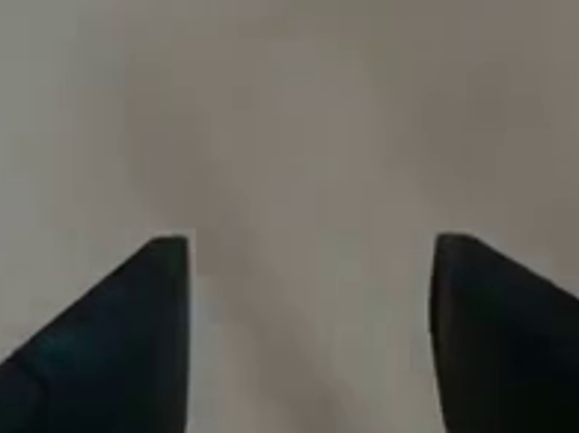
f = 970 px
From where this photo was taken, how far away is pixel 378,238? 24.4 cm
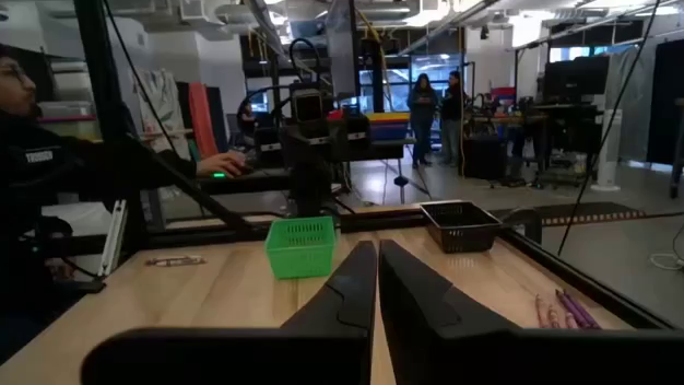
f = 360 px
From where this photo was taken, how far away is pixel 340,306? 6.5 cm
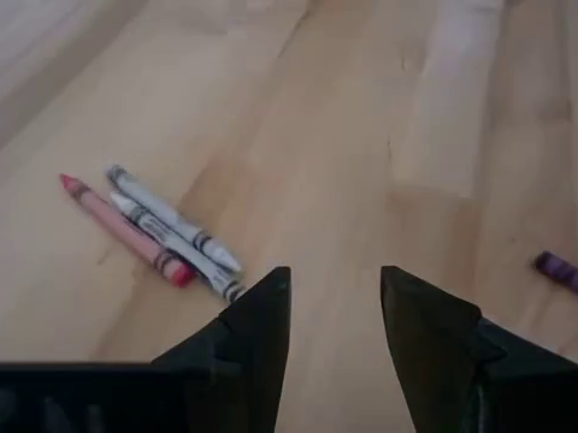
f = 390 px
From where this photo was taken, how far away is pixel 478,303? 16.2 cm
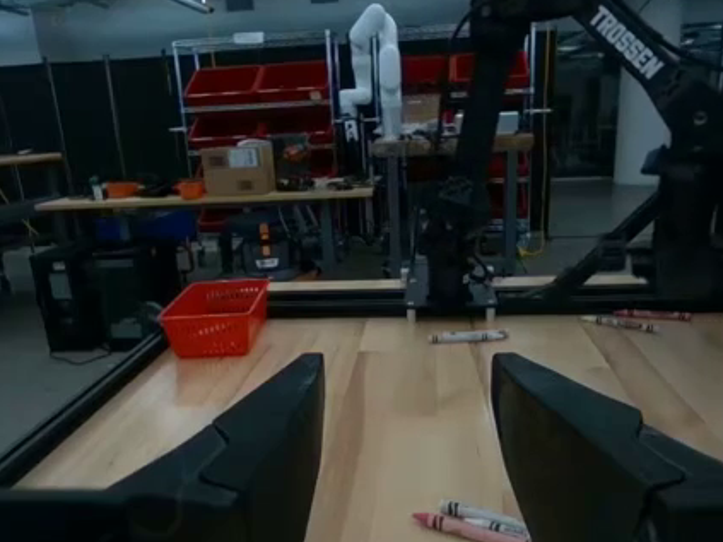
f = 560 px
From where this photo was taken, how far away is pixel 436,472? 42.7 cm
